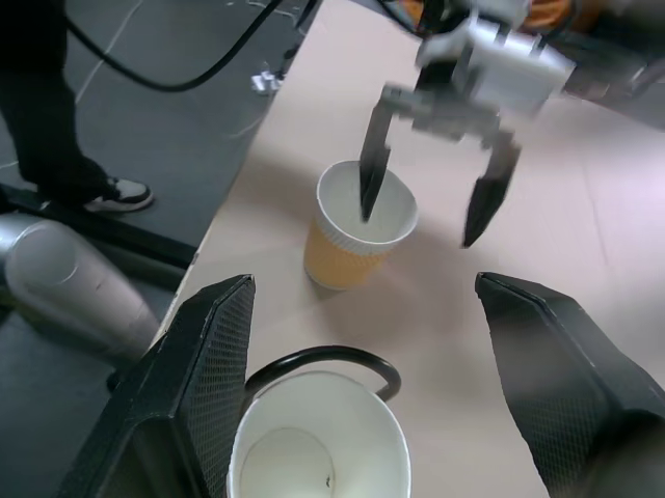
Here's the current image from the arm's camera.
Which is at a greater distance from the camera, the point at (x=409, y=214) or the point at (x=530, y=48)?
the point at (x=409, y=214)
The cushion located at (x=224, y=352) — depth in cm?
cushion not visible
